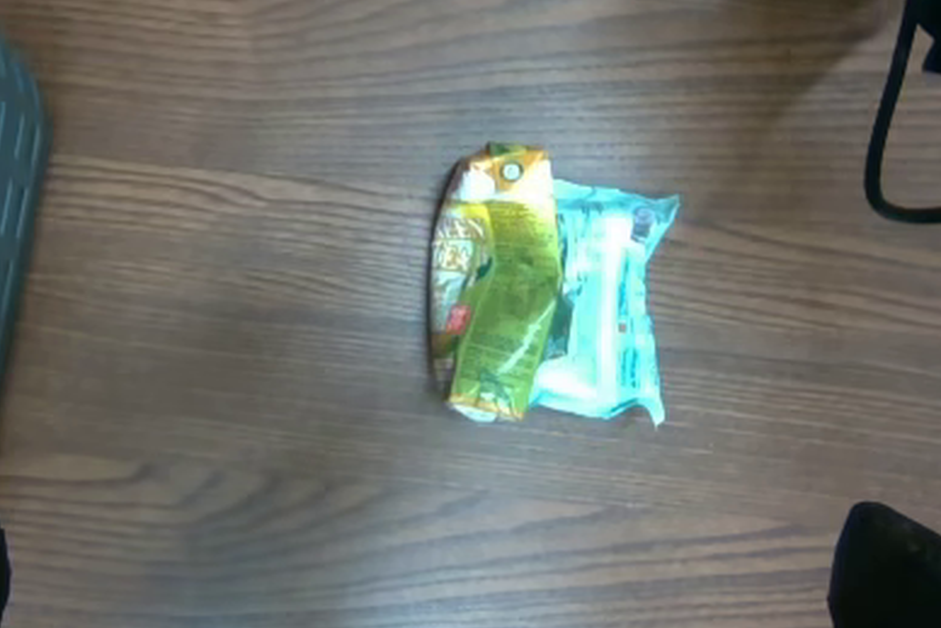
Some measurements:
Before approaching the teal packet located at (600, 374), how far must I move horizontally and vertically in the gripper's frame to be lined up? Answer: Right by 3.9 in and down by 6.0 in.
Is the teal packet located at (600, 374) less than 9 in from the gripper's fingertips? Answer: Nope.
